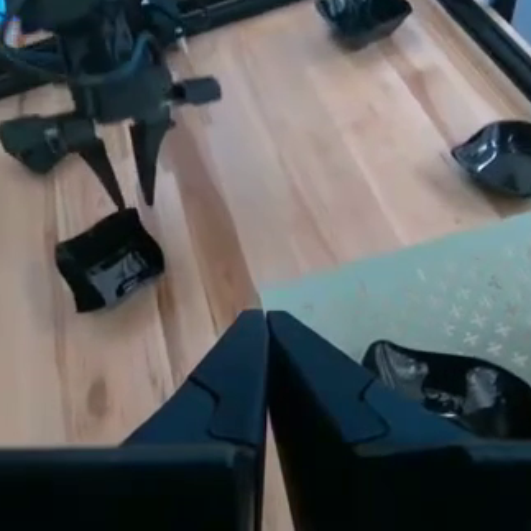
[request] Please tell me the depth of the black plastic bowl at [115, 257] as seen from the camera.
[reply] 49.5 cm
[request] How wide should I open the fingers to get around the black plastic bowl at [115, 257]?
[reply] 8.4 cm
